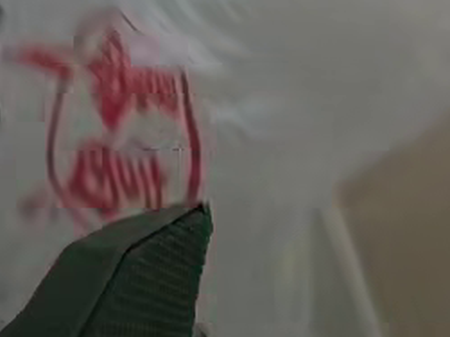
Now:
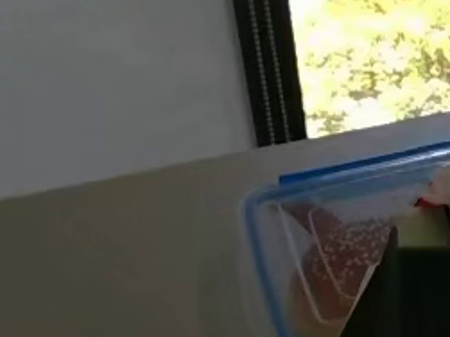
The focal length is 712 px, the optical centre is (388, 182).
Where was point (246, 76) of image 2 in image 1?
out of view
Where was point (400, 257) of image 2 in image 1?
on the gripper
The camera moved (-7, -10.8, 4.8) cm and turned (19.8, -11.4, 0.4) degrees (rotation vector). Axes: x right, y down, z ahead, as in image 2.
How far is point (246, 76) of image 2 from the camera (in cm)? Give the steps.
In image 1: out of view, so can't triangulate
Estimated depth ≈ 68.4 cm
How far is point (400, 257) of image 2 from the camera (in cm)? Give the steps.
In image 1: it moves with the camera, so can't triangulate
Estimated depth ≈ 7.9 cm
